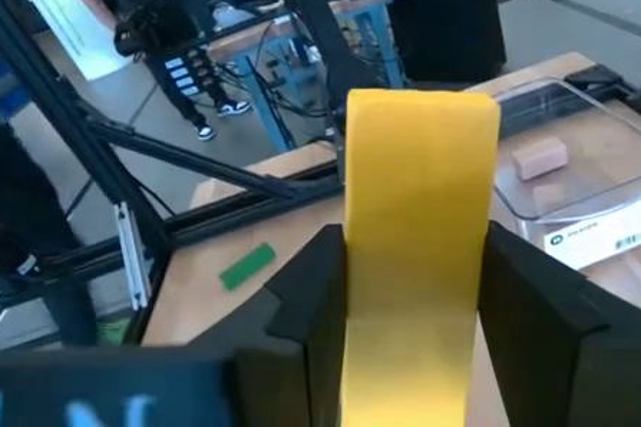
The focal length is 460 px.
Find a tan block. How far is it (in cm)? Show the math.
Pixel: (541, 158)
Edge pixels: (516, 166), (567, 149)
Span in the image = √((567 - 516)² + (166 - 149)²) = 54 px
Real span ≈ 6.8 cm
Depth = focal length × real span / span in the image = 460 × 6.8 / 54 = 57.9 cm
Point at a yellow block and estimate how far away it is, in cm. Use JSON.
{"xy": [418, 198], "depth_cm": 9.3}
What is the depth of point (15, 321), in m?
2.12
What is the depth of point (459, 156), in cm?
9.1
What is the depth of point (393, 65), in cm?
219.9
